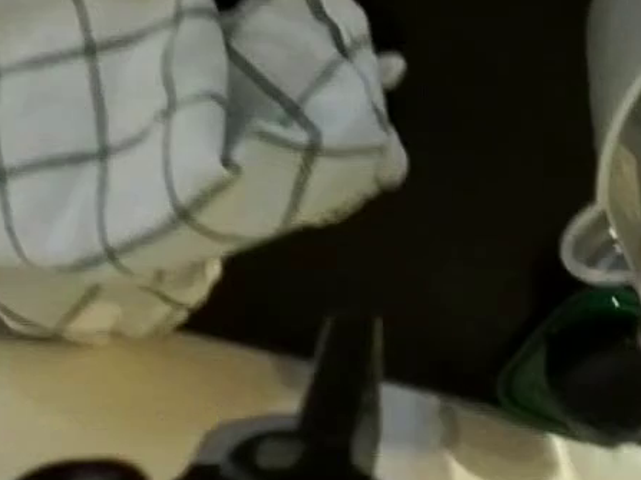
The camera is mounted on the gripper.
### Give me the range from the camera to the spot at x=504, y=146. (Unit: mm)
420 mm

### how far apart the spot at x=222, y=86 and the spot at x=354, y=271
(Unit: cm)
13.5 cm

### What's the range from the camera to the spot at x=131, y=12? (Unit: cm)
37.9 cm

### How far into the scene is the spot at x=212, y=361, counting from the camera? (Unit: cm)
48.4 cm

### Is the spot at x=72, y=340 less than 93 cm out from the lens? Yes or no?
yes

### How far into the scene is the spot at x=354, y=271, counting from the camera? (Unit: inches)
18.3 in

